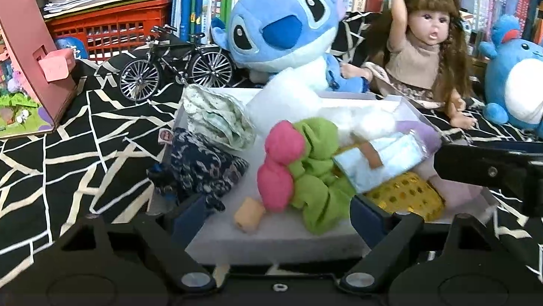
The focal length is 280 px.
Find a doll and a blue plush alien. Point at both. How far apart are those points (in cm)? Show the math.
Doll: pixel (415, 41), depth ≈ 40.0 cm
Blue plush alien: pixel (284, 23), depth ≈ 30.7 cm
Difference across the image ≈ 21.6 cm
Depth difference = 40.0 - 30.7 = 9.3 cm
Straight-line distance = √(difference across the image² + depth difference²) = √(21.6² + 9.3²) = 23.5 cm
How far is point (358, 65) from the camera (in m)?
0.50
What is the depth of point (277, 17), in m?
0.30
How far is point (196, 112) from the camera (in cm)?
26.8
